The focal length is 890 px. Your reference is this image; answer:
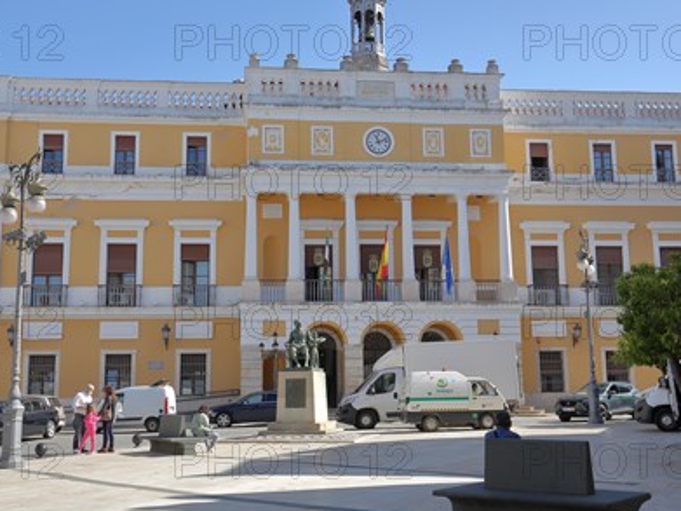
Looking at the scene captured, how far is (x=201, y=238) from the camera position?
111 feet

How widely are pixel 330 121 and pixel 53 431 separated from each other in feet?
48.7

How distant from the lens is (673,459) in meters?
15.4

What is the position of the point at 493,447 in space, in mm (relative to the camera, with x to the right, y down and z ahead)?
(1462, 1826, 8502)

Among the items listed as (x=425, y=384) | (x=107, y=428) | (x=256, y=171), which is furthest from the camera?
(x=256, y=171)

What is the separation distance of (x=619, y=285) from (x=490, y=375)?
37.5 ft

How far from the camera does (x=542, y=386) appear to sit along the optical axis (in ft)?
111

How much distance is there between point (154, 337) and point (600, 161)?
19.0 metres

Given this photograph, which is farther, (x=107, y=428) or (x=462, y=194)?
(x=462, y=194)

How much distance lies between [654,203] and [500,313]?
860 centimetres

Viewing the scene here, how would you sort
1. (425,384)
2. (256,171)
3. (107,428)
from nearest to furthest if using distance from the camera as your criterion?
(107,428) → (425,384) → (256,171)

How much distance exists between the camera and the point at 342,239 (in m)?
34.2

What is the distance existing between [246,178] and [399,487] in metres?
21.7

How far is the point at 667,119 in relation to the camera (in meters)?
36.4

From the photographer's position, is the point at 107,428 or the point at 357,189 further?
the point at 357,189

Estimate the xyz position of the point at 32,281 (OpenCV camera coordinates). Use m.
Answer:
(-11.40, 0.96, 32.88)

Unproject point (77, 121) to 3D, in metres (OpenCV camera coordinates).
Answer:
(-9.99, -5.10, 33.57)

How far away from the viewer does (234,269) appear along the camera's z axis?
33862mm

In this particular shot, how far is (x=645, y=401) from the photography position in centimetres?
2360

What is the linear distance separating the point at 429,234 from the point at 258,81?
888 centimetres

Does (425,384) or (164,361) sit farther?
(164,361)

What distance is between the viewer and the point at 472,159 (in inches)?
1328

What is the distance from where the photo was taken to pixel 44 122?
33363mm
